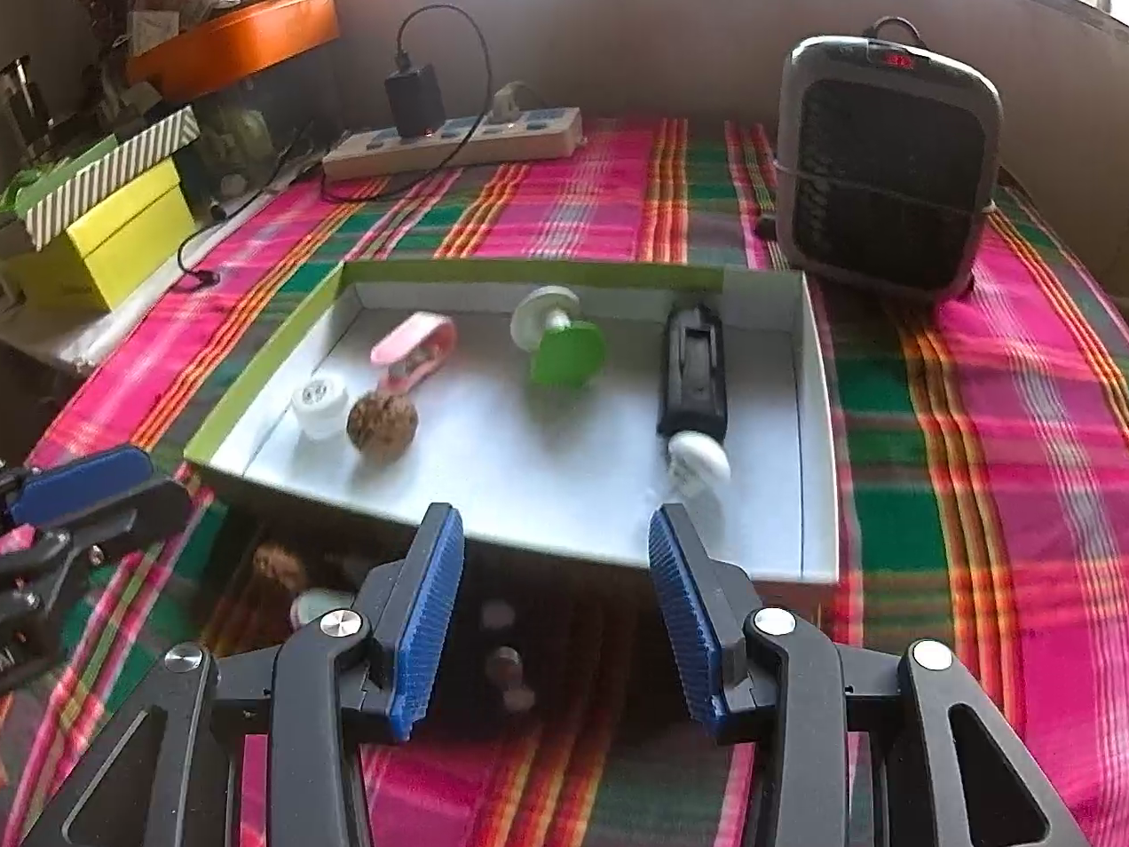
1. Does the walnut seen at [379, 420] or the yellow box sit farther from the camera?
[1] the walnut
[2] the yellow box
[2] the yellow box
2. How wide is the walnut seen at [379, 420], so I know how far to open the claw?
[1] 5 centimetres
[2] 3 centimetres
[2] 3 centimetres
